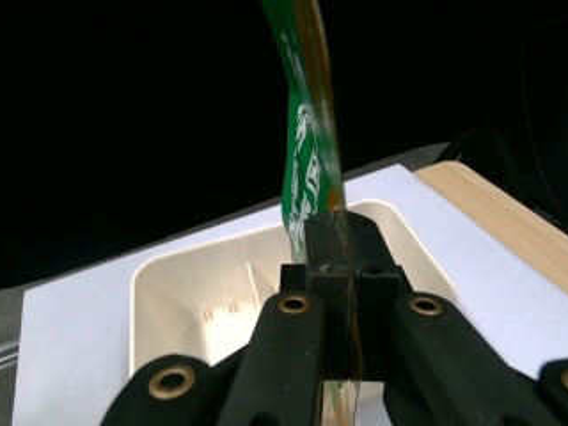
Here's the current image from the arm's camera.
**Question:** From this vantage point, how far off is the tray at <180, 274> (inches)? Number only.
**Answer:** 13.8

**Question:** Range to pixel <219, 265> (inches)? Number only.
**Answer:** 14.1

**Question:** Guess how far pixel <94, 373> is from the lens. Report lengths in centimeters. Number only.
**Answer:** 36.1

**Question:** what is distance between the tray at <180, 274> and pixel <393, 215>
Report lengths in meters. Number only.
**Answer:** 0.201

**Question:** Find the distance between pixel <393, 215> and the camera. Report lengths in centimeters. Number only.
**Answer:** 35.4

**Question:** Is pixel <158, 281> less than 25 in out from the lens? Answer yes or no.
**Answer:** Yes.

